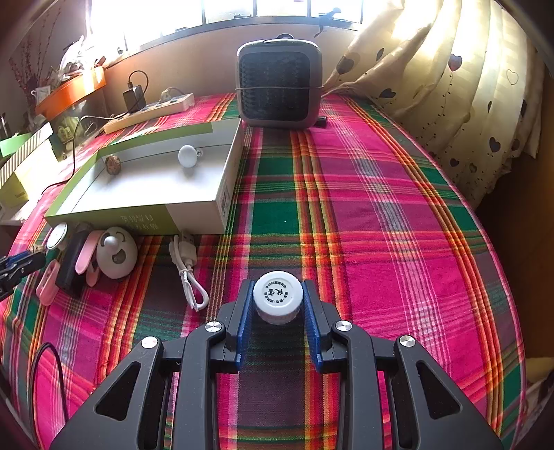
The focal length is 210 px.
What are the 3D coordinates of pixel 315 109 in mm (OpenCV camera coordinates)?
(52, -161, 243)

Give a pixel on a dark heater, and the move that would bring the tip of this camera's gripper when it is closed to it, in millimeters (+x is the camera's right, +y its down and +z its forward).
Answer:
[279,83], offset (4, -225, 93)

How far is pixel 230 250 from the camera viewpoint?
15.3 centimetres

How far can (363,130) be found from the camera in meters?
0.291

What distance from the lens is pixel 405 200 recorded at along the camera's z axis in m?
0.183

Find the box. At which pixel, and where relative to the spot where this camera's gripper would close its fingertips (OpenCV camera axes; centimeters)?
[194, 215], offset (-5.9, -4.9, 1.5)

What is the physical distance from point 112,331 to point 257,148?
0.793 feet

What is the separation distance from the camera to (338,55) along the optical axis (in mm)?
388

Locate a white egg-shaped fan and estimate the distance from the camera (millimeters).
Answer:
(116, 253), 130 millimeters

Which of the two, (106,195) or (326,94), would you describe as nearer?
(106,195)

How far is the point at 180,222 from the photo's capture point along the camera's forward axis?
0.150 meters

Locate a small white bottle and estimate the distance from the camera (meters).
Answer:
(278, 297), 0.109 meters

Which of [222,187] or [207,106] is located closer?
[222,187]

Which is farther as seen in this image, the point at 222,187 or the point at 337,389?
the point at 222,187

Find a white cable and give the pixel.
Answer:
[189, 273]

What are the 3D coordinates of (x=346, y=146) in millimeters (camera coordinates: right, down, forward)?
(92, -110, 249)

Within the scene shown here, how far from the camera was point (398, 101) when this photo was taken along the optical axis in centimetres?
39.9

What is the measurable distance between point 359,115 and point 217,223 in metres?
0.355

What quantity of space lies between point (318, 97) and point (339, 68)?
276mm

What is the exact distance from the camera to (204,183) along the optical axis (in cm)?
20.1

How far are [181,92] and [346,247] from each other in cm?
57.5

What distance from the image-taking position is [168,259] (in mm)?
148
